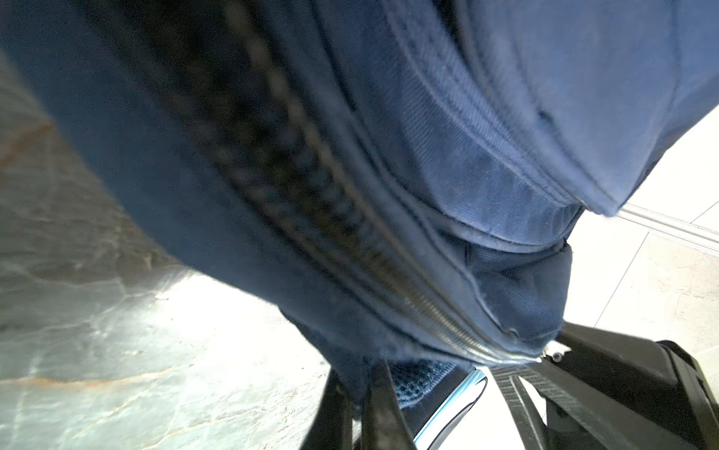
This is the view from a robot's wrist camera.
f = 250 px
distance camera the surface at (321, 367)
15.2 cm.

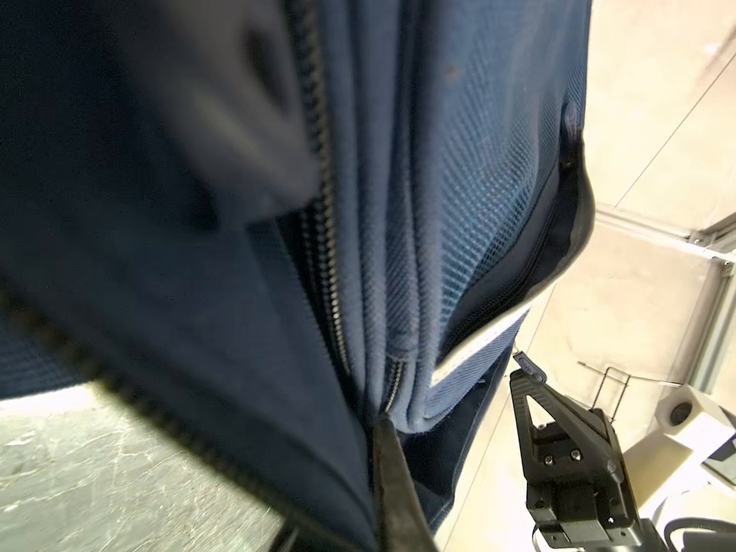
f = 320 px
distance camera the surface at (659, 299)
73.2 cm.

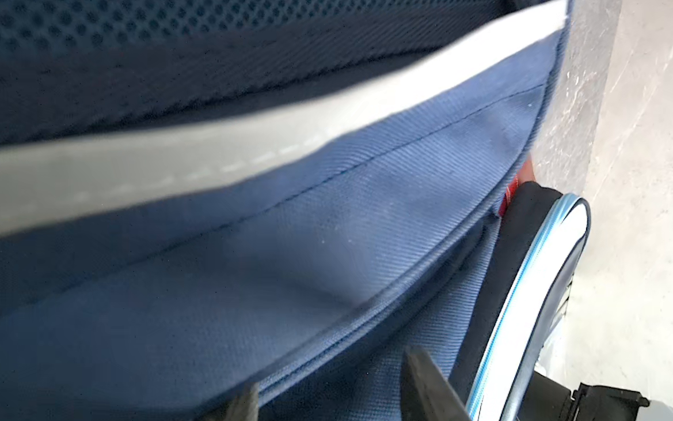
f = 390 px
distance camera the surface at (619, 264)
70.8 cm.

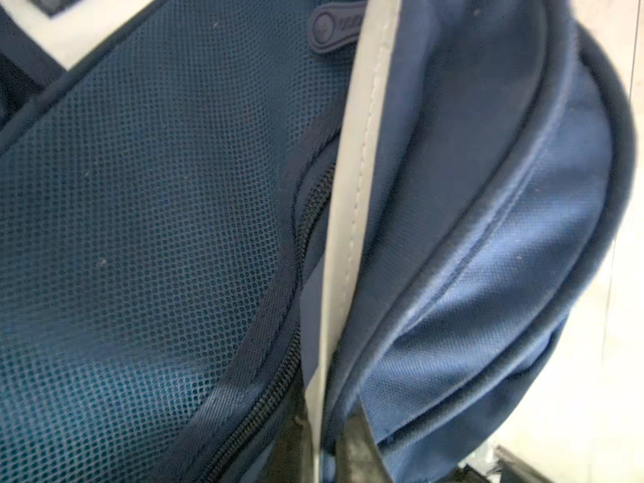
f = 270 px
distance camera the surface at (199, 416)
10.7 cm.

